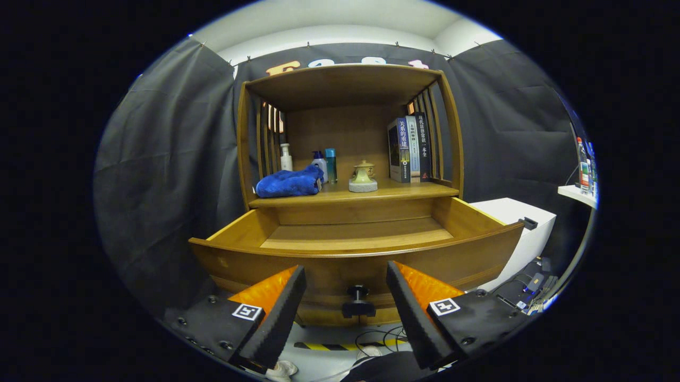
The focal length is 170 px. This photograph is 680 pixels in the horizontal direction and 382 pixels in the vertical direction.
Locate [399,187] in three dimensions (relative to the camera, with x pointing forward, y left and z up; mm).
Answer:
(488, -160, 36)

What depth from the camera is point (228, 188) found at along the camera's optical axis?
0.988 m

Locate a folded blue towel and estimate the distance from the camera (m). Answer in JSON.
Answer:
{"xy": [289, 182], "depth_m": 0.433}

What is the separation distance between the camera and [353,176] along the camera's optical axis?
0.757 metres

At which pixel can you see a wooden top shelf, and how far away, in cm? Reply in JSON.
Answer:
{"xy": [346, 79], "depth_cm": 41.6}

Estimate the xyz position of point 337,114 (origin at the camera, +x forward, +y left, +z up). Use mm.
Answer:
(687, 35, 423)

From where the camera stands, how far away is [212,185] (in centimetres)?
89.3

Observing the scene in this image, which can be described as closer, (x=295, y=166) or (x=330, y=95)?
(x=330, y=95)

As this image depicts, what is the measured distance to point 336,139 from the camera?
0.717 m

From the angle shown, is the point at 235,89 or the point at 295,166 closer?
the point at 295,166

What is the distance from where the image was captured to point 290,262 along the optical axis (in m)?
0.165

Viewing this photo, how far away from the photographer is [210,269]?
184mm

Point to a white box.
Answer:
(531, 244)

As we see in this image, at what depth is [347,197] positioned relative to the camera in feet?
1.325

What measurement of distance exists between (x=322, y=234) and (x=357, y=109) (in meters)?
0.617

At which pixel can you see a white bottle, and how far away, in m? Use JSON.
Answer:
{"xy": [286, 157], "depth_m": 0.629}

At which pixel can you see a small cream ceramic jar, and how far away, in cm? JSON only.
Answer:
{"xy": [363, 177], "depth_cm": 45.8}

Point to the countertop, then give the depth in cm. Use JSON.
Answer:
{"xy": [404, 192], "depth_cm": 41.5}

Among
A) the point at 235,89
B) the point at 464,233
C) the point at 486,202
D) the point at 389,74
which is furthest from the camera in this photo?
the point at 235,89

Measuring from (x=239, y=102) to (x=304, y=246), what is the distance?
18.70 inches

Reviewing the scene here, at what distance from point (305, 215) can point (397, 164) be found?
0.376m

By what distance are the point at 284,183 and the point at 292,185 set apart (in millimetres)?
25

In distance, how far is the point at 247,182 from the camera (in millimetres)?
407
